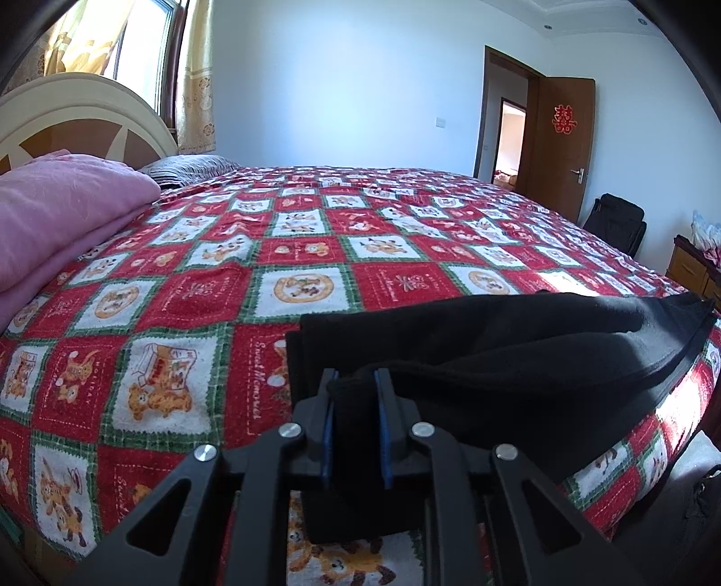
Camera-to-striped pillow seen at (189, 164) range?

87.4 centimeters

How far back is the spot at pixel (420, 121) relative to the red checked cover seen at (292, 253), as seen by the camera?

171.6 centimeters

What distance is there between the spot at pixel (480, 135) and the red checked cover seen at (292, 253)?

279.8 centimeters

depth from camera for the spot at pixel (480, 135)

212.5 centimeters

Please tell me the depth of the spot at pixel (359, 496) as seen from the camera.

9.7 centimeters

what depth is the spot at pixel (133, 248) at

30.1 centimeters

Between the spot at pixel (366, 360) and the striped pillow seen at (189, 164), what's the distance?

116.2 centimeters

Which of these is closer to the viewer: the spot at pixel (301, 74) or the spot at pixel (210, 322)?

the spot at pixel (210, 322)

